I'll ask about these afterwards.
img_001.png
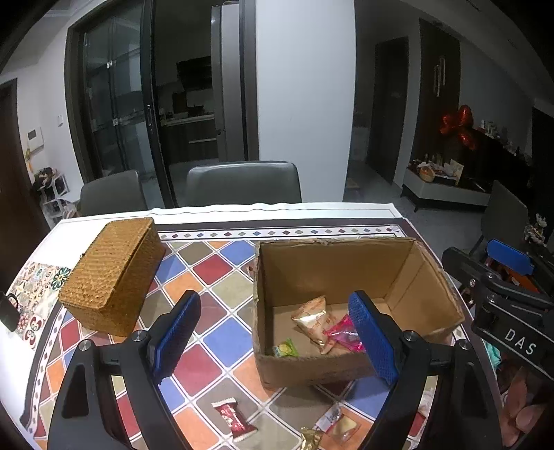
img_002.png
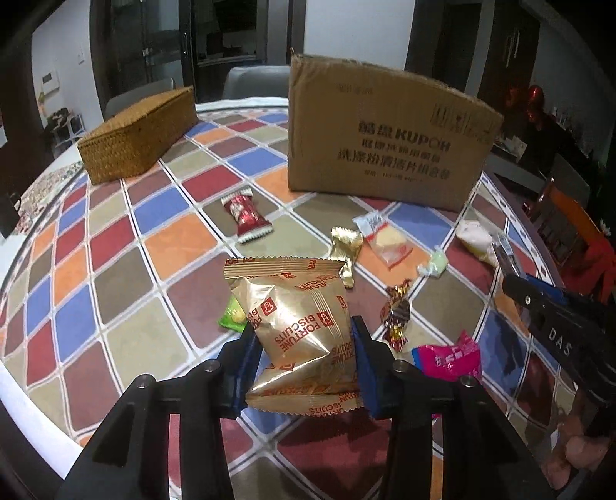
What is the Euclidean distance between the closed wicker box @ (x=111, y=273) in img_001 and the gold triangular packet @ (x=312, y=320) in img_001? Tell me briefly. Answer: Best guess: 34.3 cm.
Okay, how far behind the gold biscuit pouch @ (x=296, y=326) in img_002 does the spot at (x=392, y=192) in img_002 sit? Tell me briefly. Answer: The gap is 16.6 cm.
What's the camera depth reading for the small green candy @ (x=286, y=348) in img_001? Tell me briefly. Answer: The small green candy @ (x=286, y=348) in img_001 sits about 27.0 cm away.
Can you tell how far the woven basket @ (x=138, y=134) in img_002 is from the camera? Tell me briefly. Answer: The camera is 25.8 cm from the woven basket @ (x=138, y=134) in img_002.
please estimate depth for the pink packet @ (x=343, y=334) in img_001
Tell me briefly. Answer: The pink packet @ (x=343, y=334) in img_001 sits about 27.4 cm away.
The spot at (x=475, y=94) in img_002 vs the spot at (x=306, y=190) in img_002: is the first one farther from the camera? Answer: Yes
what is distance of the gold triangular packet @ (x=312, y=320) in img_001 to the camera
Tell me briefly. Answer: Close to 28.7 cm.
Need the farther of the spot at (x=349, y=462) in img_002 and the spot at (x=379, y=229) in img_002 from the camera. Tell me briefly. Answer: The spot at (x=379, y=229) in img_002, I'd say.
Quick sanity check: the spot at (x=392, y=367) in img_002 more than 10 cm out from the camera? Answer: No
